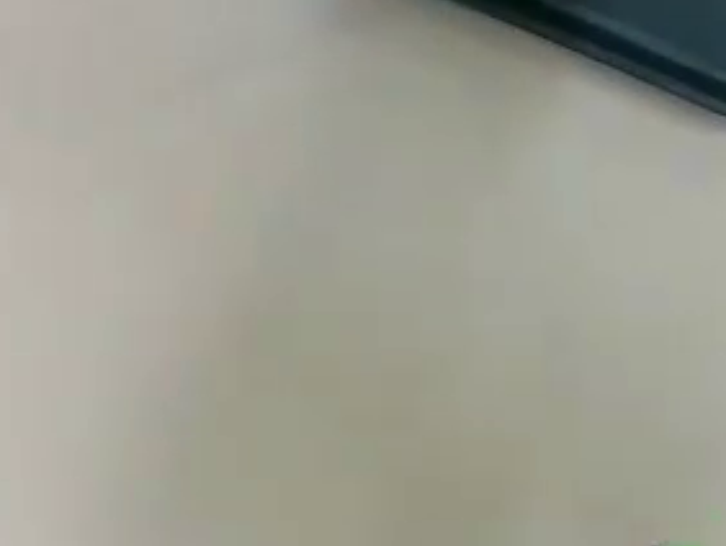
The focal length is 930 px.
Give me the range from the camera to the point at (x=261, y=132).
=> 31.0 centimetres
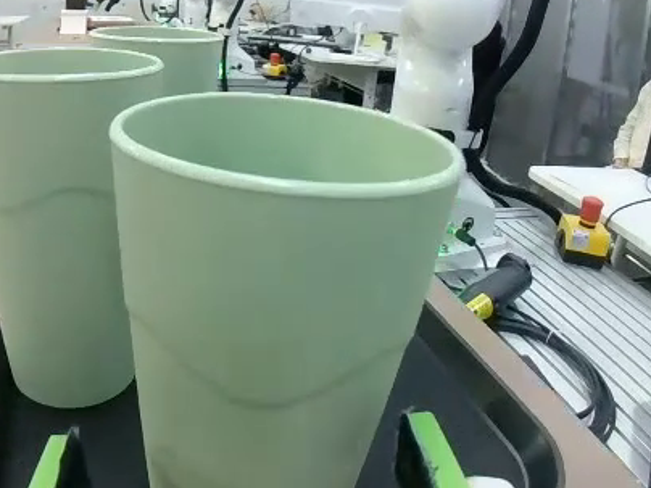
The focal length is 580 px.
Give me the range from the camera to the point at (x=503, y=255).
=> 74.6 centimetres
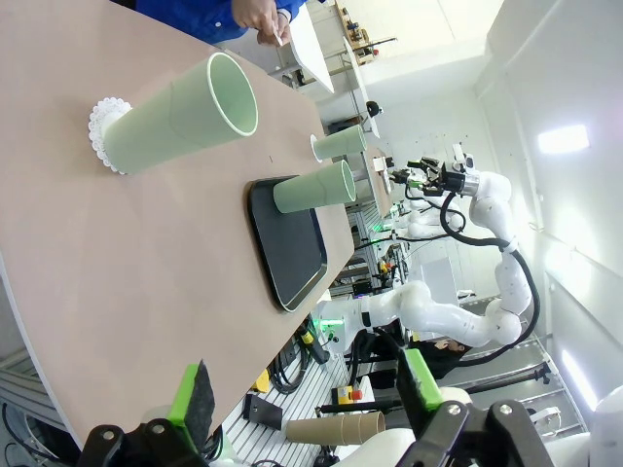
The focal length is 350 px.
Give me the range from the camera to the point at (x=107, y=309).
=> 30.4 centimetres
